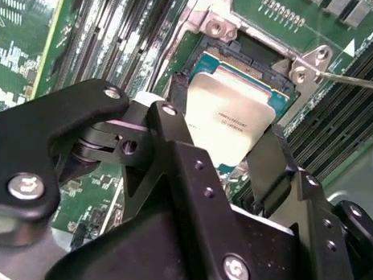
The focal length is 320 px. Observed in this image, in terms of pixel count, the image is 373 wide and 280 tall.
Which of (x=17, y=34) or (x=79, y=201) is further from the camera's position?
(x=79, y=201)

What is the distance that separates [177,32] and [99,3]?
0.114 feet

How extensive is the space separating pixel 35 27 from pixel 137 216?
11.1 centimetres

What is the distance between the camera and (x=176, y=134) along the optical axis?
0.330 ft

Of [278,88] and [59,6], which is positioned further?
[278,88]

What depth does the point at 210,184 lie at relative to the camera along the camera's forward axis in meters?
0.082

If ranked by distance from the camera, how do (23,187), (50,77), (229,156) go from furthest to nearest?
(229,156) > (50,77) > (23,187)

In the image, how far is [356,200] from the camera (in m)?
0.176

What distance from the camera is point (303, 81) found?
0.148 meters

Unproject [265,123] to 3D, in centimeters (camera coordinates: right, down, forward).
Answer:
(3.8, -0.8, 15.2)

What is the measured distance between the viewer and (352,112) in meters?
0.162

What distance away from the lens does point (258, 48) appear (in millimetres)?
145

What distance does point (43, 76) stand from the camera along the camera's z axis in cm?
12.7

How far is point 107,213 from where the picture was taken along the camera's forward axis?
218 mm

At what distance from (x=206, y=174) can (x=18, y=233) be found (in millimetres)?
44

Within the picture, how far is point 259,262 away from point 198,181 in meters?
0.025

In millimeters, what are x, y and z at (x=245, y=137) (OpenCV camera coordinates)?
(29, -1, 157)
